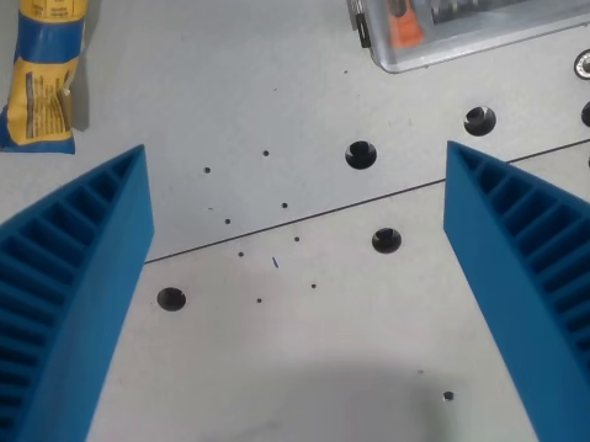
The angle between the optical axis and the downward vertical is 31°.
